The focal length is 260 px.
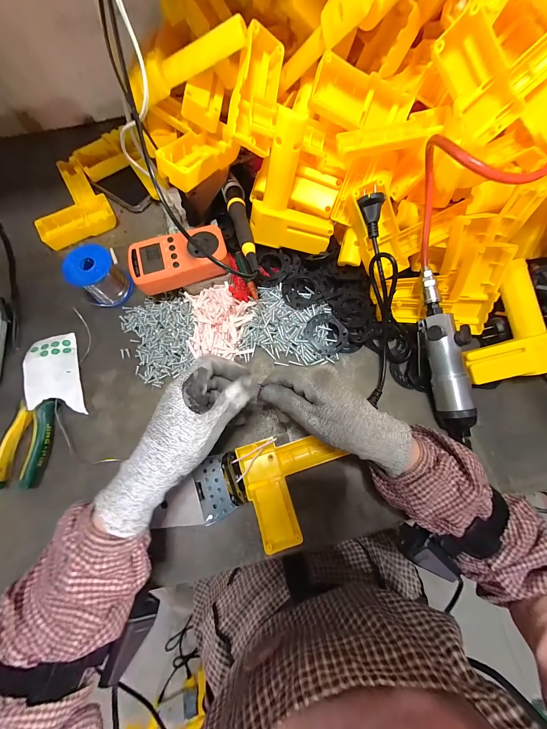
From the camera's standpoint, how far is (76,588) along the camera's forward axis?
0.629 ft

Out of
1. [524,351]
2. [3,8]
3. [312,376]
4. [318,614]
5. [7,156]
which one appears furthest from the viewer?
[7,156]

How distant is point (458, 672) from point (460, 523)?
10.0cm

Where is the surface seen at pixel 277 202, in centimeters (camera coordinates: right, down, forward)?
(0.6, -21.3, 34.6)

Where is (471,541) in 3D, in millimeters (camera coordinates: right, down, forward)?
(201, 180, 269)

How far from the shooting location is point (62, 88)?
1.499 ft

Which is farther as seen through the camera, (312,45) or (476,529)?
(312,45)

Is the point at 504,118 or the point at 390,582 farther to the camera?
the point at 390,582

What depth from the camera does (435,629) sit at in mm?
233

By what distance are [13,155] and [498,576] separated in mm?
928

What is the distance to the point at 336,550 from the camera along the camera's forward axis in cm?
43.4

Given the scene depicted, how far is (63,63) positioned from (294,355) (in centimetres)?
60.9

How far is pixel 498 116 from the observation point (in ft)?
0.999

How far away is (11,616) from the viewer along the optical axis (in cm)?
20.1

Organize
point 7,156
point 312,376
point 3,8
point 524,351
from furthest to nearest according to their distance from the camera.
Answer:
point 7,156 → point 3,8 → point 524,351 → point 312,376

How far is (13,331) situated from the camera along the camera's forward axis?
38.6cm

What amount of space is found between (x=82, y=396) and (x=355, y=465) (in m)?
0.370

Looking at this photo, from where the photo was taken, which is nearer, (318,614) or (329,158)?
(318,614)

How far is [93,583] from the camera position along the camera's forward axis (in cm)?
20.0

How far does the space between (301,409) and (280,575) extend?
31.4 centimetres

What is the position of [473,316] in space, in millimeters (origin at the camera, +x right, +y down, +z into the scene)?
(286, -68, 378)

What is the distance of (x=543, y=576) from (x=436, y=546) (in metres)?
0.081

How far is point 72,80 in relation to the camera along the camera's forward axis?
45.1cm
